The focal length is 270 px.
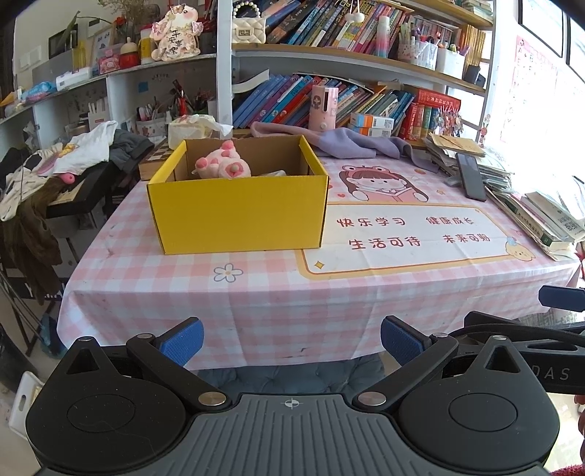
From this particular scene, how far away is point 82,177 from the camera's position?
1.825 feet

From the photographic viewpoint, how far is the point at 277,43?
25.95 inches

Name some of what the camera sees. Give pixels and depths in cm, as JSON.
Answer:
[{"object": "pink plush toy", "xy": [224, 163], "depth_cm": 43.7}, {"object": "yellow cardboard box", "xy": [238, 216], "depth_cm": 35.5}, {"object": "tabletop", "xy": [255, 293], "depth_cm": 33.9}, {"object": "rabbit ornament", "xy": [175, 35], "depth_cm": 52.7}]

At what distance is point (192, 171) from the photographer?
498 mm

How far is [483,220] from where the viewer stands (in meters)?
0.535

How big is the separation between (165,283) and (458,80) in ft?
3.441

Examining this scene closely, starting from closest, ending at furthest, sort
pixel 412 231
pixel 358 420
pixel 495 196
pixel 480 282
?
pixel 358 420 < pixel 480 282 < pixel 412 231 < pixel 495 196

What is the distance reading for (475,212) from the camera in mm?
560

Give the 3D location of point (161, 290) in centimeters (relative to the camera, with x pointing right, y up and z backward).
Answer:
(-17.2, -4.9, -32.4)

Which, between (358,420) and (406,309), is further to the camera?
(406,309)

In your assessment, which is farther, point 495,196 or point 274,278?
point 495,196

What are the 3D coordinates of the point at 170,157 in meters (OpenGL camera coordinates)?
(-0.197, 0.153, -0.387)

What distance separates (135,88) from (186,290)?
3.255ft

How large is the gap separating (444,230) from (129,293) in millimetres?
554

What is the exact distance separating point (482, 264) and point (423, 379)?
454 mm

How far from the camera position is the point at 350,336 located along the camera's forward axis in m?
0.421

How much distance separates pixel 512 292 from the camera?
42.5 centimetres

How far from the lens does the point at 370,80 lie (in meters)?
0.863
